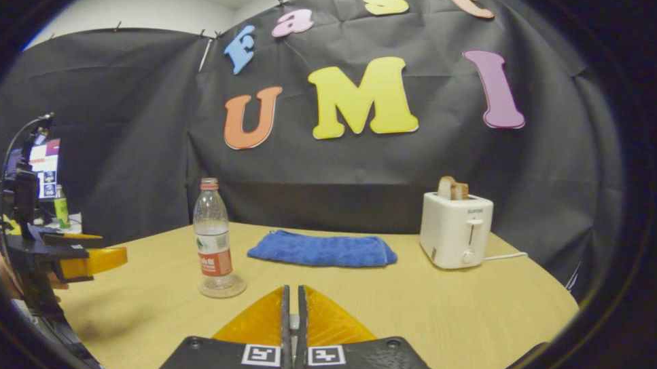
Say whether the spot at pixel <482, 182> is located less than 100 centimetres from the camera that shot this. Yes.
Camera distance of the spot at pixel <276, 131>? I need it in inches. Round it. Depth: 32 inches.
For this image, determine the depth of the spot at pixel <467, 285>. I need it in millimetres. That's 312 millimetres.
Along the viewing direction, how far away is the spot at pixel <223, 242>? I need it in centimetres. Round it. I'd say 32 centimetres.
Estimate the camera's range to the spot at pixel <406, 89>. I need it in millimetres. I'd estimate 609 millimetres.
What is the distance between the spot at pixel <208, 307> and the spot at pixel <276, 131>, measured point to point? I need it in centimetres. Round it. I get 73 centimetres.
